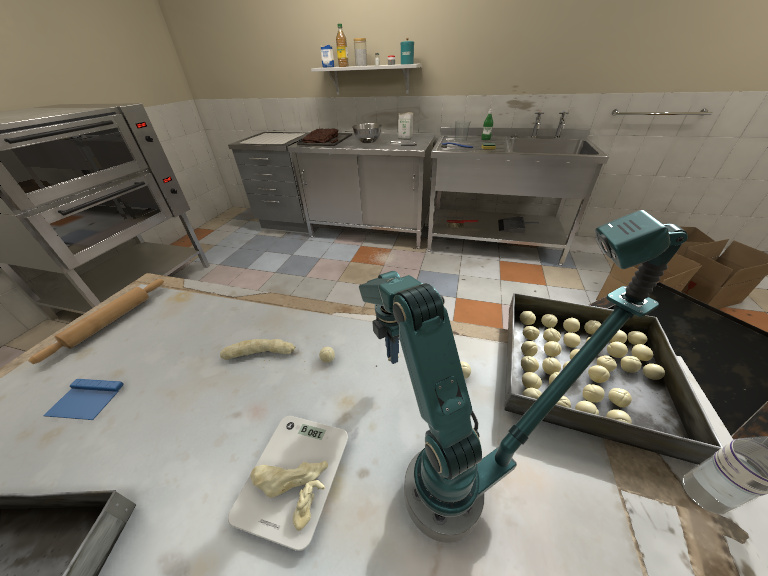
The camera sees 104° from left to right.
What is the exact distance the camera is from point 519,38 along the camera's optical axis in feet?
7.350

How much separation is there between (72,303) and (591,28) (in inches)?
163.71

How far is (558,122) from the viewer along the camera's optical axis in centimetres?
248.2

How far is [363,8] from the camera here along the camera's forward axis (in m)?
2.375

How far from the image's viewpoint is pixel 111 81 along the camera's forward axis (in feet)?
8.107

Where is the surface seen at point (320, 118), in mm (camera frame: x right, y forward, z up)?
(-630, 2966, 1682)

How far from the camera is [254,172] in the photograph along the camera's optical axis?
2888mm

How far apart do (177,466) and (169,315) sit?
0.576m

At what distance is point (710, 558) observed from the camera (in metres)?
0.504

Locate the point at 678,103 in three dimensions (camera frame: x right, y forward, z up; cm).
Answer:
(219.1, 222.3, 137.2)

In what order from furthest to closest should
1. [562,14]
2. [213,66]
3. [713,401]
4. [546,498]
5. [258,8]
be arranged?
1. [213,66]
2. [258,8]
3. [562,14]
4. [713,401]
5. [546,498]

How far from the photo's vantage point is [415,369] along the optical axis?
16.29 inches

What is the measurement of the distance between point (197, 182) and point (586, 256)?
409.0 centimetres

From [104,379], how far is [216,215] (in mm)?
3339

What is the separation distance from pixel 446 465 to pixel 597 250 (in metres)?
3.056

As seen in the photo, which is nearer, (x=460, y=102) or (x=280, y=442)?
(x=280, y=442)

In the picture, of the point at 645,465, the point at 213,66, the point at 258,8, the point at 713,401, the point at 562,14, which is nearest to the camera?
the point at 645,465

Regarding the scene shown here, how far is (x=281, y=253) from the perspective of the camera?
9.612 feet

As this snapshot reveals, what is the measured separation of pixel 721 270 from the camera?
6.256 feet

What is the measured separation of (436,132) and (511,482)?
284.5cm

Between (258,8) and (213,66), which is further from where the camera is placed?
(213,66)

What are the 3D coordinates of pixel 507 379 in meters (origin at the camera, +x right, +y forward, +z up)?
(0.316, 0.765, -0.234)
